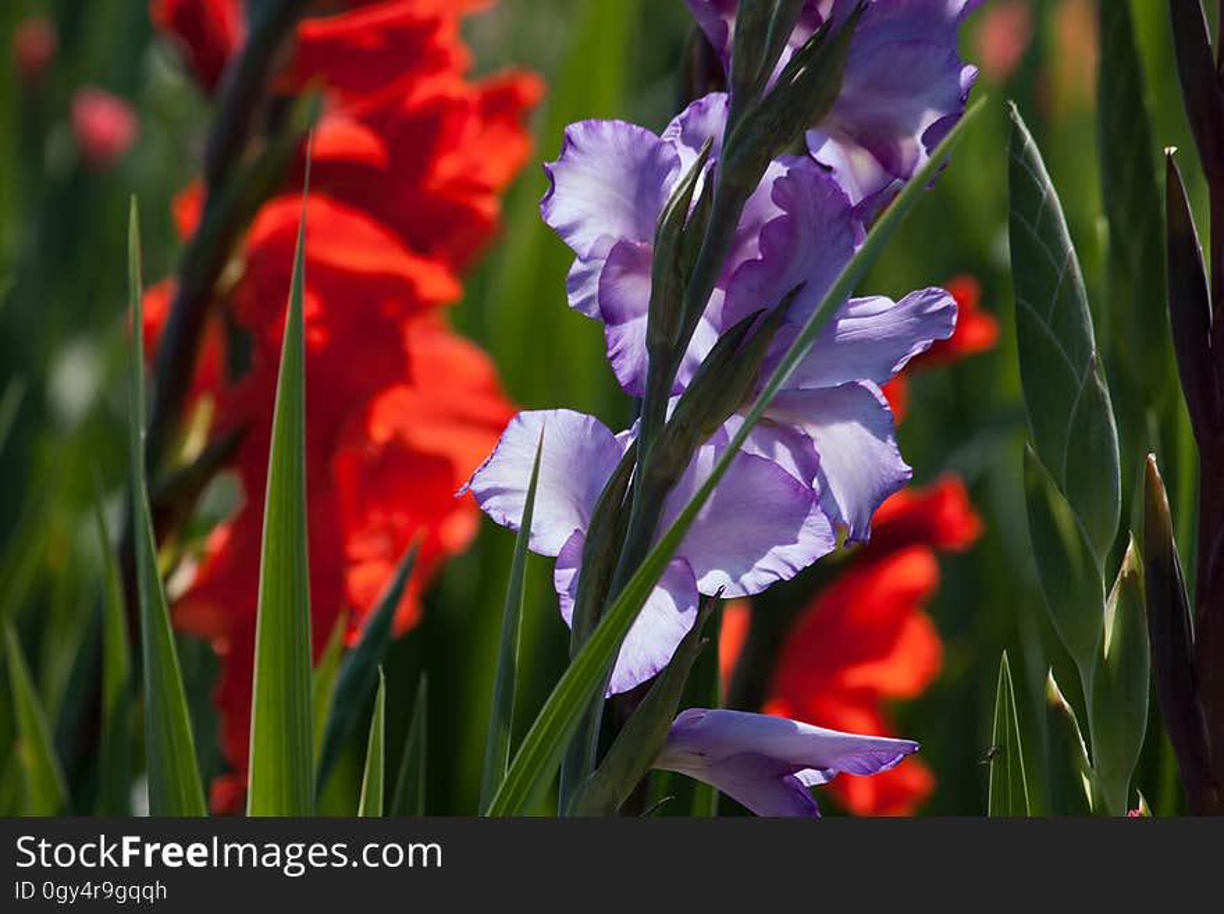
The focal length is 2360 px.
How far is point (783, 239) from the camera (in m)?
0.548
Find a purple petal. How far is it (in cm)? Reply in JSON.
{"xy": [769, 756], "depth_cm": 55.7}
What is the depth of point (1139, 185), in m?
0.672
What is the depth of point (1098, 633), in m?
0.580
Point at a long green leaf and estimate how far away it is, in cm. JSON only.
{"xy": [655, 561], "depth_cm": 50.6}
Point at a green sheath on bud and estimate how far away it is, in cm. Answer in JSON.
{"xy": [1121, 686], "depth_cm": 57.6}
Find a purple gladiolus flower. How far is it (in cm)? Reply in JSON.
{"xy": [751, 278], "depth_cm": 55.6}
